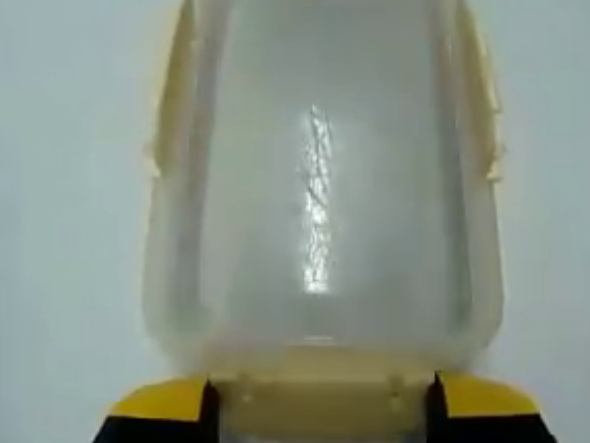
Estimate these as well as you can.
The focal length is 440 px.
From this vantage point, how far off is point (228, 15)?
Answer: It's about 167 mm away.
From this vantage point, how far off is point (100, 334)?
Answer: It's about 156 mm away.
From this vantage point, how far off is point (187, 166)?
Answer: It's about 154 mm away.
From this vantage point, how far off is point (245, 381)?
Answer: It's about 116 mm away.
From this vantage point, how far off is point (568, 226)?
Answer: It's about 151 mm away.
